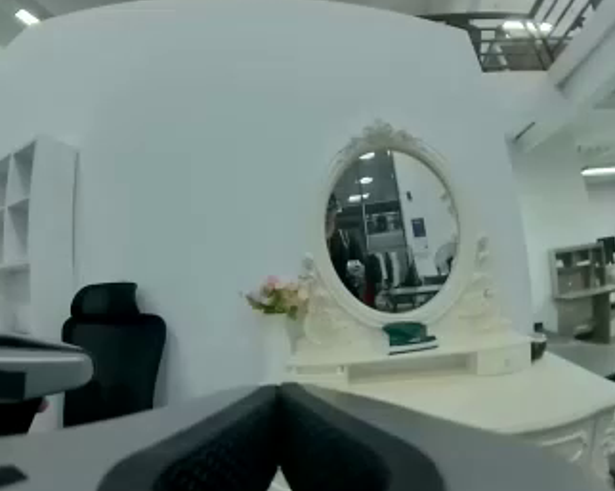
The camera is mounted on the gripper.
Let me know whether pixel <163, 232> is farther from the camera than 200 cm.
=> no
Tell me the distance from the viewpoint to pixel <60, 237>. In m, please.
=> 1.172 m
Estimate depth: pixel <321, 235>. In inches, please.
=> 39.4 in
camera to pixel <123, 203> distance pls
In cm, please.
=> 120.3 cm
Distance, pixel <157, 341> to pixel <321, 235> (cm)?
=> 78.5 cm
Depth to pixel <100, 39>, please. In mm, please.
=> 1397 mm
